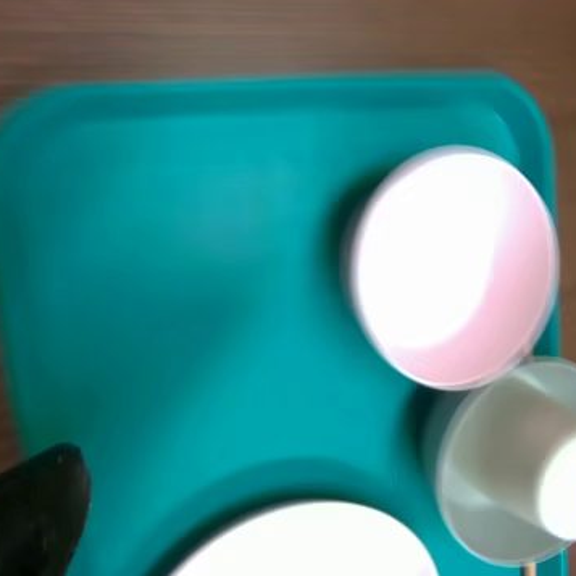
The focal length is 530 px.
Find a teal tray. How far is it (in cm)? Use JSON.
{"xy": [168, 194], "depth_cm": 25.2}
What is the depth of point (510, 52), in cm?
31.8
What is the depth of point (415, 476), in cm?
32.6
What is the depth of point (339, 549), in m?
0.31
